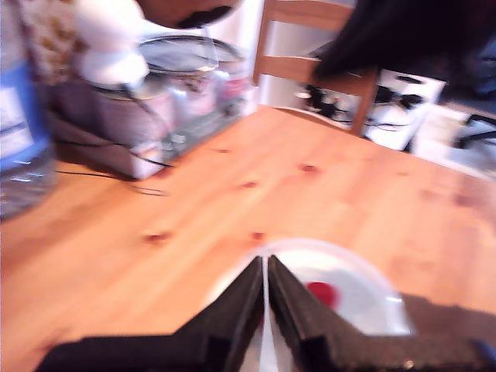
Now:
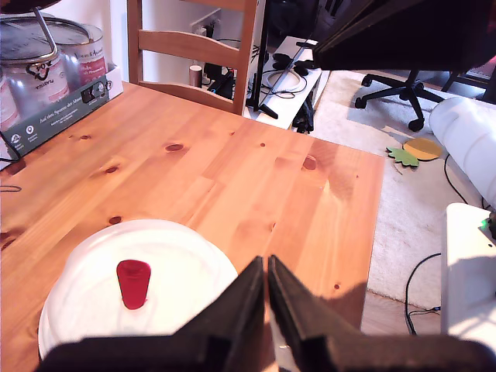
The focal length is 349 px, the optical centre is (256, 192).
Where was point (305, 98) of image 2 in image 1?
[413, 133]
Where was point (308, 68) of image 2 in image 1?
[411, 102]
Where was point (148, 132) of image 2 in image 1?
[281, 151]
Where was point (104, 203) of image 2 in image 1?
[246, 217]
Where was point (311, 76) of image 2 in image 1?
[418, 111]
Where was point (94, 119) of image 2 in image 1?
[230, 135]
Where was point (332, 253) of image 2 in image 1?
out of view
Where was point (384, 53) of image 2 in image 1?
moved
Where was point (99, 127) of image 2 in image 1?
[235, 143]
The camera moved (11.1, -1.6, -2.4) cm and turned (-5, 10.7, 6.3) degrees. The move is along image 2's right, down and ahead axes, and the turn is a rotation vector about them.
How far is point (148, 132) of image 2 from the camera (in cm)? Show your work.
Match in image 1: (281, 151)
Lens distortion: small
Corrected for the turn = (281, 151) rotated by (5, -10.7, -6.3) degrees = (209, 120)
Parallax in x = 209 - 148 = 61 px
Pixels from centre = 209 - 256 = -47 px
Depth = (focal length · move right - pixels from centre · move ahead) / parallax = (349 · 11.1 - (-47) · (-2.4)) / 61 = (3873.9 - 112.8) / 61 = 3761.1 / 61 = 61.7 cm
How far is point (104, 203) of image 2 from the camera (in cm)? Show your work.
Match in image 1: (246, 217)
Lens distortion: small
Corrected for the turn = (246, 217) rotated by (5, -10.7, -6.3) degrees = (181, 191)
Parallax in x = 181 - 104 = 77 px
Pixels from centre = 181 - 256 = -75 px
Depth = (focal length · move right - pixels from centre · move ahead) / parallax = (349 · 11.1 - (-75) · (-2.4)) / 77 = (3873.9 - 180) / 77 = 3693.9 / 77 = 48.0 cm
